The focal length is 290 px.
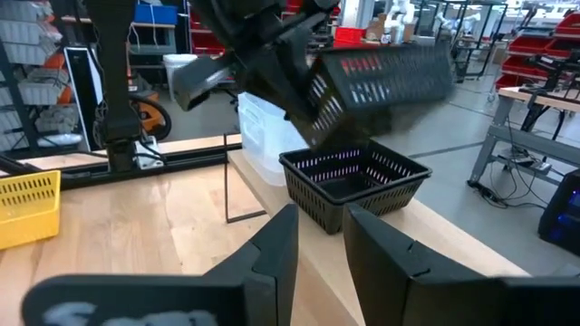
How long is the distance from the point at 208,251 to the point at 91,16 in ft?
1.358

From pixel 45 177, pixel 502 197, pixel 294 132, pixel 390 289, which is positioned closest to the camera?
pixel 390 289

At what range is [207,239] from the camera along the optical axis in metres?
0.504

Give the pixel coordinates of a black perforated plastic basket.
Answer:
(385, 74)

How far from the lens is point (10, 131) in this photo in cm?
206.6

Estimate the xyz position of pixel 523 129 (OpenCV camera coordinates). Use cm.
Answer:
(189.4, -28.3, 236.0)

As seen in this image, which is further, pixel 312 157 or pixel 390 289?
pixel 312 157

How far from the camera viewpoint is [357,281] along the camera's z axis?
0.088 metres

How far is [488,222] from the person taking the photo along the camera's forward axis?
2058mm

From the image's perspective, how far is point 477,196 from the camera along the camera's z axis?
2.352 m

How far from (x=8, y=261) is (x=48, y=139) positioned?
2.342m

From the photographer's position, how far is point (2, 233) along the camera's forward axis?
17.16 inches

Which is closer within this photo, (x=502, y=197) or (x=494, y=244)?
(x=494, y=244)

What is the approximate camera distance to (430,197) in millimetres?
2291

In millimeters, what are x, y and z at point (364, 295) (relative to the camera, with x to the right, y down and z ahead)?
(21, 37, 82)

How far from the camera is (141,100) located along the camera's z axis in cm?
265.3

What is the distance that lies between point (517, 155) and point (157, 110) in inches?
128.00

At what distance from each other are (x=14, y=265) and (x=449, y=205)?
7.914 feet
